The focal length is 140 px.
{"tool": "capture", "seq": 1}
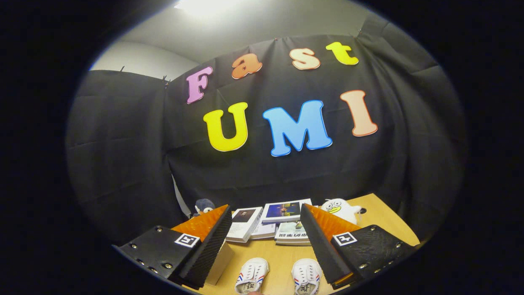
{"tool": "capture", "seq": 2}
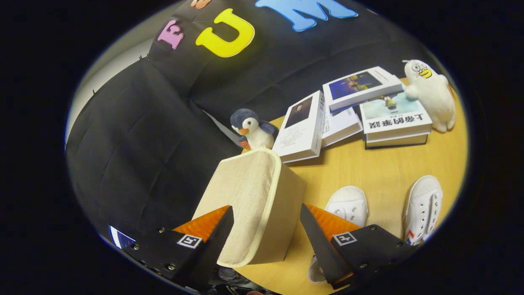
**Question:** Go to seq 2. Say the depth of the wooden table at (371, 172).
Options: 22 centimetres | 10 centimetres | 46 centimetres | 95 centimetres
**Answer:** 22 centimetres

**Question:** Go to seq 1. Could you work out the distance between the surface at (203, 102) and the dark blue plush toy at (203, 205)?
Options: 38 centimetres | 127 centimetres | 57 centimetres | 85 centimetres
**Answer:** 85 centimetres

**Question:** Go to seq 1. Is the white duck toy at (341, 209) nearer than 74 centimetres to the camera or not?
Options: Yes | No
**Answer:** Yes

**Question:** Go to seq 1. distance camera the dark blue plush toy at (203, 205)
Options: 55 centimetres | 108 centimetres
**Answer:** 55 centimetres

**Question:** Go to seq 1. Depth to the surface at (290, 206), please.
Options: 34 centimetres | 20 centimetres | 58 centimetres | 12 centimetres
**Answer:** 58 centimetres

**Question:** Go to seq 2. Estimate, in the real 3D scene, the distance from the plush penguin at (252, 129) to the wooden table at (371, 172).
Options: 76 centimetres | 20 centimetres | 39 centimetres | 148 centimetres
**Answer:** 39 centimetres

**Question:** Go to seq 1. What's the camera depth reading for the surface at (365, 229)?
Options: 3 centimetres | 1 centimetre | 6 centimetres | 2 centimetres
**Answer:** 6 centimetres

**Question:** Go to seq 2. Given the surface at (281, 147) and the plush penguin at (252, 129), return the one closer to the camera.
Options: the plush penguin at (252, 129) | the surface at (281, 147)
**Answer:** the surface at (281, 147)

